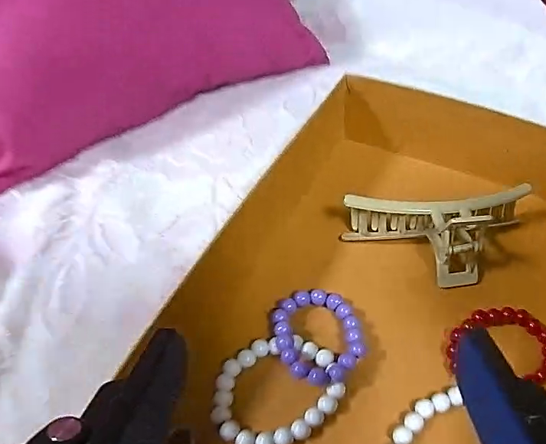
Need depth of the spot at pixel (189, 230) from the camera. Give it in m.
0.322 m.
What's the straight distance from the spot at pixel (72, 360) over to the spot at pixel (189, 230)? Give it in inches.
roughly 4.7 in
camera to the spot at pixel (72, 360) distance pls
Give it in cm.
About 25.2 cm from the camera.
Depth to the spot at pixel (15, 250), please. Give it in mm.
Looks like 309 mm.
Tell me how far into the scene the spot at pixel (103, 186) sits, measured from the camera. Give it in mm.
About 360 mm from the camera.
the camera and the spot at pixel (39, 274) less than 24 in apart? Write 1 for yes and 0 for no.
1
